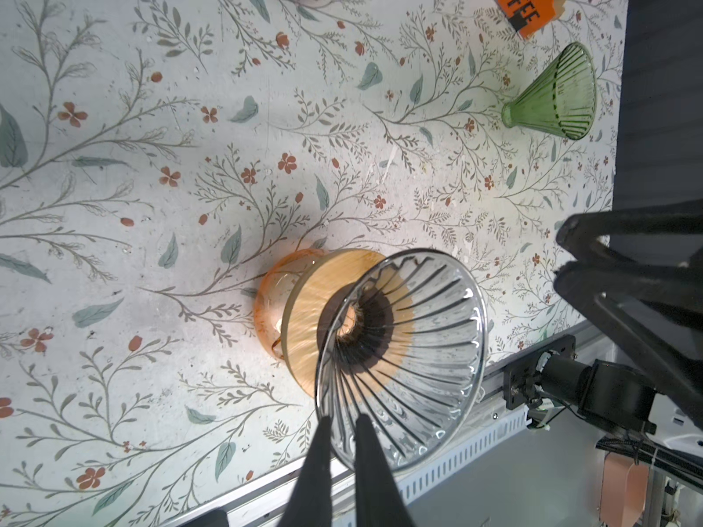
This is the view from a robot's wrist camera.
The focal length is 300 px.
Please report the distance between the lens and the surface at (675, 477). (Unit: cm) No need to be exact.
Depth: 43 cm.
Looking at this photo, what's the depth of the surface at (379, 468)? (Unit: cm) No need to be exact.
I'd say 7 cm.
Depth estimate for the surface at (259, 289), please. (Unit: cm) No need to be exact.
The surface at (259, 289) sits about 26 cm away.
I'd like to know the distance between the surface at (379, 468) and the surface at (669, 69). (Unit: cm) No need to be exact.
My estimate is 85 cm.
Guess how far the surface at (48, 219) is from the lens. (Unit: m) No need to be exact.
Depth: 0.19 m.
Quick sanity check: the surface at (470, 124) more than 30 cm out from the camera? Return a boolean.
True
